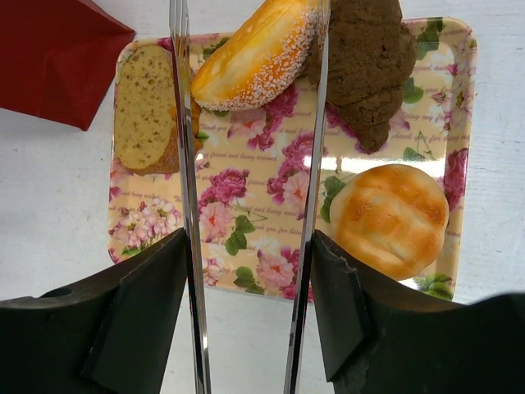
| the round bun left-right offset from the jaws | Right 85 millimeters. |
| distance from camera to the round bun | 199 millimeters. |
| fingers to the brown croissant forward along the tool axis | 116 millimeters. |
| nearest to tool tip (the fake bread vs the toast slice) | The fake bread. |
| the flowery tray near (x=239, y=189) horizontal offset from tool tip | Left 15 millimeters. |
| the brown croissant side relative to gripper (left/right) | Right. |
